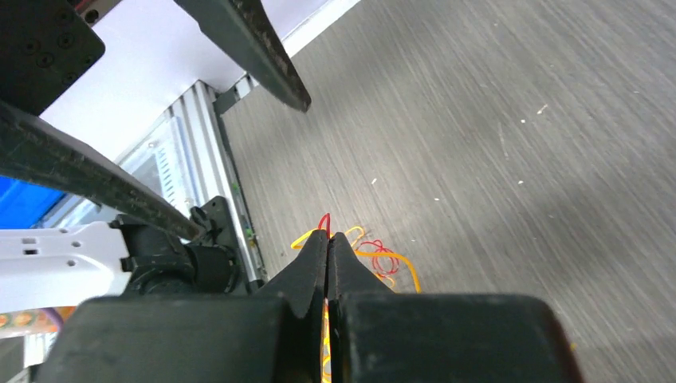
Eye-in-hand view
the point at (x=525, y=183) z-depth: 11.6 inches
range the point at (x=318, y=211) to the point at (x=160, y=153): 13.1 inches
closer to viewer the point at (x=318, y=211) vs the point at (x=271, y=74): the point at (x=271, y=74)
